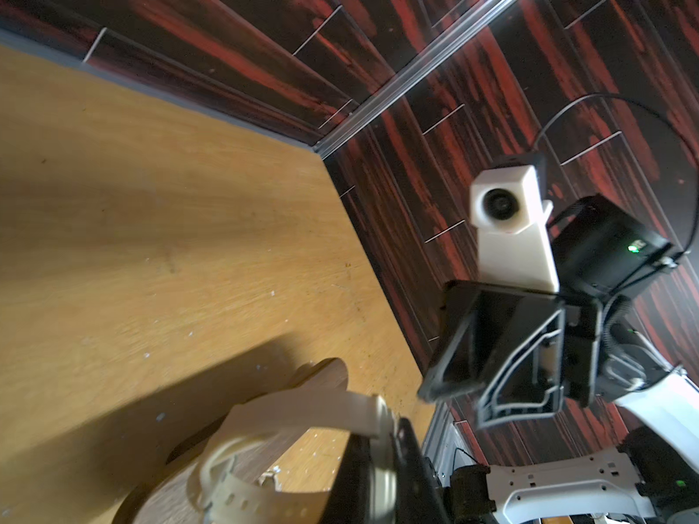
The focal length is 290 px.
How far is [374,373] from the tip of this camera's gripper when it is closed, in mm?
529

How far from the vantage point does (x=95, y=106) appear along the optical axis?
0.384m

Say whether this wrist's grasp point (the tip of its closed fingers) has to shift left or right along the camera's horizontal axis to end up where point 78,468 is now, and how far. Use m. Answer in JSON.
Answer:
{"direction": "left", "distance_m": 0.216}

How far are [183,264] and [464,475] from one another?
50.6 centimetres

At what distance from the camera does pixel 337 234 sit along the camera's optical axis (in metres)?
0.719

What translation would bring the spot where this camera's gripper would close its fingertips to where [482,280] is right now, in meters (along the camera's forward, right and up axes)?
(0.100, 0.083, 0.039)

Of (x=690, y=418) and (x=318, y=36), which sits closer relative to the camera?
(x=690, y=418)

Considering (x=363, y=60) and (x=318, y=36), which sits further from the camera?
(x=363, y=60)

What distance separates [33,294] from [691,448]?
0.642m

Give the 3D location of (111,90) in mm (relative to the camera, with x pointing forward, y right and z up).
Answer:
(410, -304, 206)

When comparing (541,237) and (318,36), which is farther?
(318,36)

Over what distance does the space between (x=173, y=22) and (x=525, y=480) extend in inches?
30.46

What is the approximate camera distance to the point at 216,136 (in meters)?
0.528

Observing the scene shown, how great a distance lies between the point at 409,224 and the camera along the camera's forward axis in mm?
762

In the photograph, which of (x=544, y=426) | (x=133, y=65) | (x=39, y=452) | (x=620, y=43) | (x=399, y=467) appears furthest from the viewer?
(x=544, y=426)

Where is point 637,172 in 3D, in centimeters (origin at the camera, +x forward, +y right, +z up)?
(53.5, 57.2, 16.8)

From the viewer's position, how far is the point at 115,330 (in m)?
0.300

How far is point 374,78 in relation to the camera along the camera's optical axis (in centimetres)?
69.8

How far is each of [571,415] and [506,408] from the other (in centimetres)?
70.2

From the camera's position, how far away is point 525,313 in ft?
0.537

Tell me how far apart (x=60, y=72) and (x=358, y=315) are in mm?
541

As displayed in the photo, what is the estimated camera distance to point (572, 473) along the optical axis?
38.0 cm

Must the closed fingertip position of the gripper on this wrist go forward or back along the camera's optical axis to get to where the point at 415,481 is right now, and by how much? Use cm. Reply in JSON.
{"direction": "back", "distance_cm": 2.9}

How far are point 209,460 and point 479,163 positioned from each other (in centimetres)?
72.6

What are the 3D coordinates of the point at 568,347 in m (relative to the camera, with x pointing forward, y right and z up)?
(0.163, 0.130, -0.048)

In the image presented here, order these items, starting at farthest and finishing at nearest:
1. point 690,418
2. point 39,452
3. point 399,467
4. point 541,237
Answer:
point 690,418, point 39,452, point 541,237, point 399,467

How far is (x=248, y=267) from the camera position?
46.1cm
